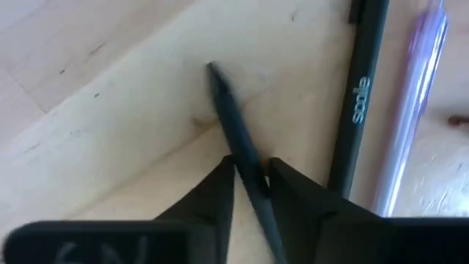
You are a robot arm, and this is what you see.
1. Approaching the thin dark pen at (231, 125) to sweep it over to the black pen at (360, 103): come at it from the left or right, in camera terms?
Left.
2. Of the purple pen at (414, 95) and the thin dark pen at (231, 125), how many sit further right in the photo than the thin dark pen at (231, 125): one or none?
One.
